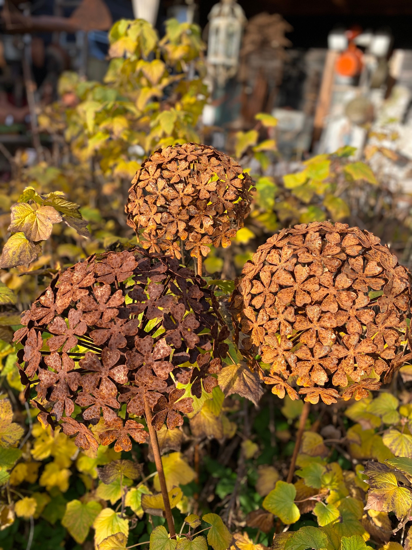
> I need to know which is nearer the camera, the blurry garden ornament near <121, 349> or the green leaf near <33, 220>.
The blurry garden ornament
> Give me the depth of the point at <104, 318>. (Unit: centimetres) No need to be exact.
42 centimetres
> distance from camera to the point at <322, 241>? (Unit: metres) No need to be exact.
0.48 metres
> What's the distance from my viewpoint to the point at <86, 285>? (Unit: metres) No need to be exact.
0.44 metres
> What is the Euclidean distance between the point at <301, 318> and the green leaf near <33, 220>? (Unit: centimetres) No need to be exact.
29 centimetres
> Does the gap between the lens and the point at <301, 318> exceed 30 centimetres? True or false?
True
